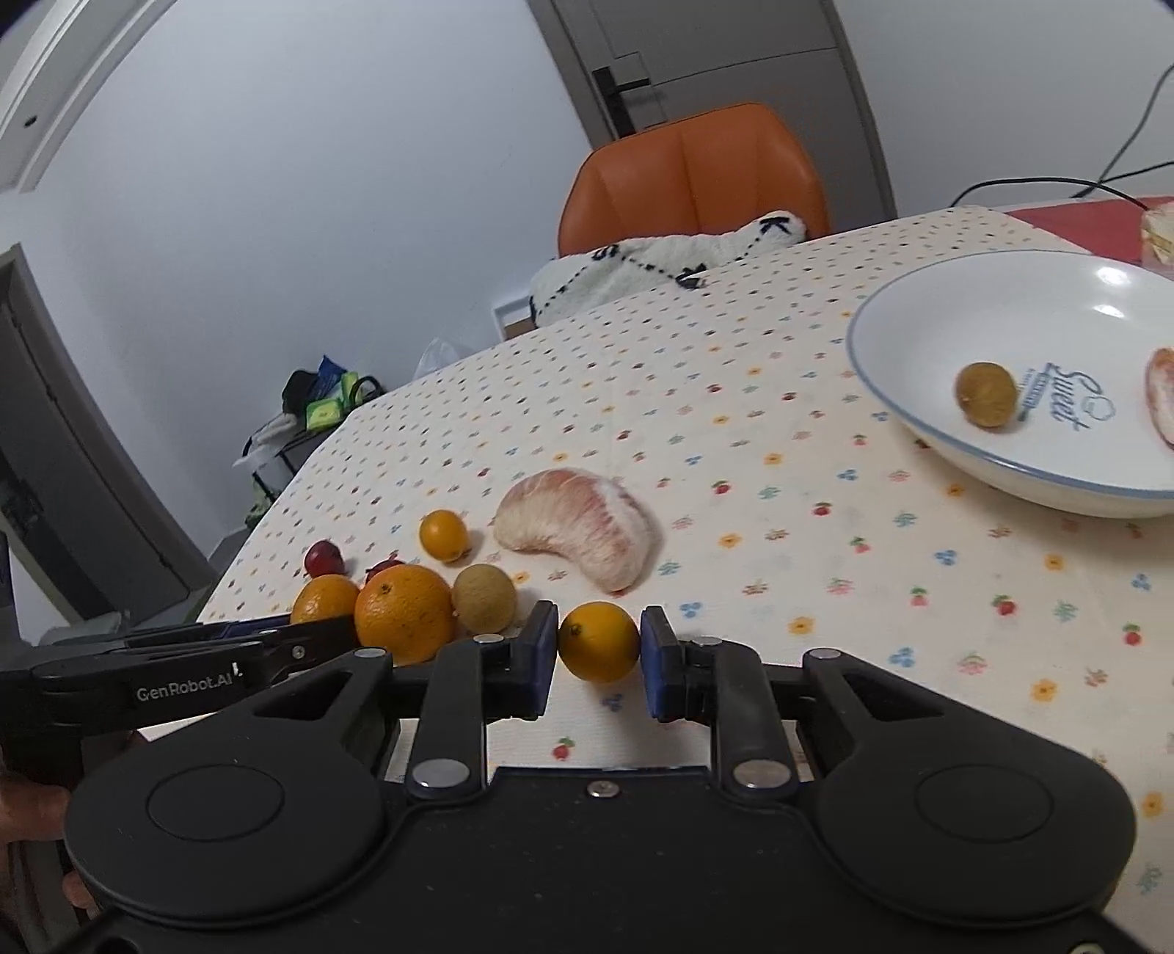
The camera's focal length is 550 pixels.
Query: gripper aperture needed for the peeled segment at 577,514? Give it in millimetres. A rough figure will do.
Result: 37 mm
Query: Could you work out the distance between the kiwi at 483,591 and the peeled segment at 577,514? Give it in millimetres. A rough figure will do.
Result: 49 mm
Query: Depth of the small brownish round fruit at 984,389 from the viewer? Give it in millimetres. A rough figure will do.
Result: 171 mm
